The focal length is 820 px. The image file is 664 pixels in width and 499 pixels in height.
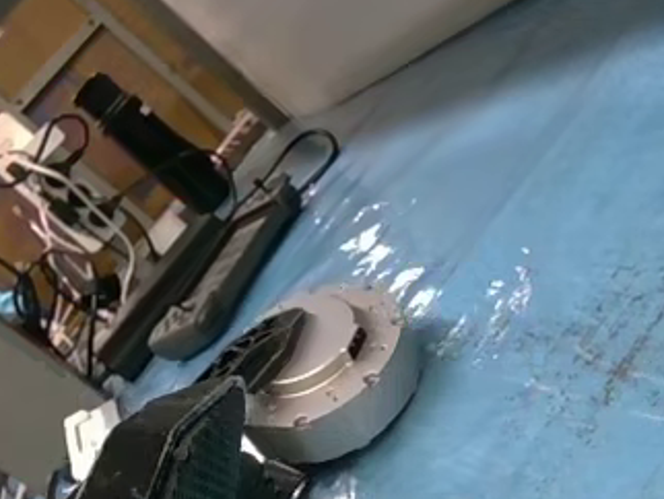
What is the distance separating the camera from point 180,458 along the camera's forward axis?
0.077 m

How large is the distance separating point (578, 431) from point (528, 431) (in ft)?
0.078

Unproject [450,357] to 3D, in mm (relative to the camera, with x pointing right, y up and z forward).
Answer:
(54, -49, 362)

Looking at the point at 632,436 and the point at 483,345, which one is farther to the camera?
the point at 483,345

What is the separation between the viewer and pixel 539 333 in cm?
31.6

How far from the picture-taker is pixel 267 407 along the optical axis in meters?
0.351

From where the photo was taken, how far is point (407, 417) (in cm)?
35.4

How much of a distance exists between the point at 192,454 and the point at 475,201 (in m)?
0.397

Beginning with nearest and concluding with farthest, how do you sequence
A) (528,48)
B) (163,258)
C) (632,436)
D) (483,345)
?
(632,436), (483,345), (528,48), (163,258)

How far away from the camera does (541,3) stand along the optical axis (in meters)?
0.603

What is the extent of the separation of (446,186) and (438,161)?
46 millimetres

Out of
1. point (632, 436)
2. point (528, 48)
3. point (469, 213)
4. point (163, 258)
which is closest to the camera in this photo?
point (632, 436)

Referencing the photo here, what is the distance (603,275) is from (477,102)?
28.6cm

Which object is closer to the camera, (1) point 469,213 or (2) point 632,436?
(2) point 632,436

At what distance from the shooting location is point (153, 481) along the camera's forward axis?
73 millimetres

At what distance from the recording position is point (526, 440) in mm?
273

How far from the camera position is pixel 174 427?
0.082m

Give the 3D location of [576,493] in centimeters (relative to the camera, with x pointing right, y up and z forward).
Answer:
(7.4, -7.4, 23.6)

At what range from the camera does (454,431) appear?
31.4 cm

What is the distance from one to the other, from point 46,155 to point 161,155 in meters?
0.137

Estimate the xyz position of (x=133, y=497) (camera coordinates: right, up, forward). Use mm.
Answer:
(-17, -22, 71)

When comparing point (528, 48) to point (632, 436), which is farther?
point (528, 48)

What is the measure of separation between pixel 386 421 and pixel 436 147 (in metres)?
0.284
